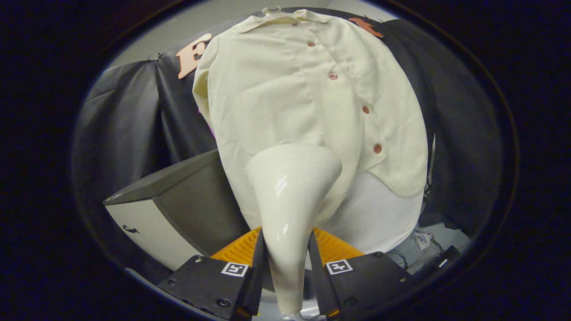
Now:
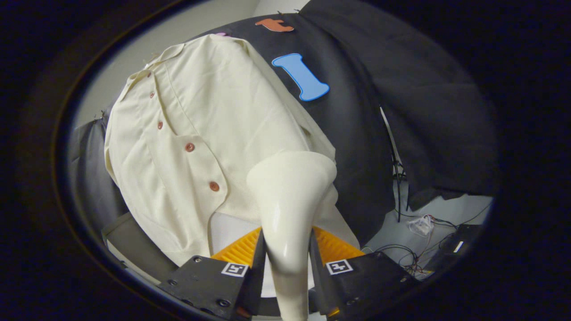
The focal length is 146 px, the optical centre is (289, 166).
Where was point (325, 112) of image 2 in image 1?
hidden
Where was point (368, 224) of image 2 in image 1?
hidden
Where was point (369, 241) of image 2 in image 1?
hidden
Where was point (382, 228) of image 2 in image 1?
hidden
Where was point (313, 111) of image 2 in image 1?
hidden
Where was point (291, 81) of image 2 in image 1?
hidden
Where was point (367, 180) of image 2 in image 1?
hidden
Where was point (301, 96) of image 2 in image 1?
hidden
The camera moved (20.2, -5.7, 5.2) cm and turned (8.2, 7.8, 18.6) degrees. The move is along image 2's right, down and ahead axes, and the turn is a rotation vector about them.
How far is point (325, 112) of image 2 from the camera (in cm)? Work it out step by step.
Same point in image 1: hidden, so can't triangulate
Depth by eye ≈ 55.1 cm
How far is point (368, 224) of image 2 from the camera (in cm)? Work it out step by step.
Same point in image 1: hidden, so can't triangulate
Depth by eye ≈ 79.8 cm
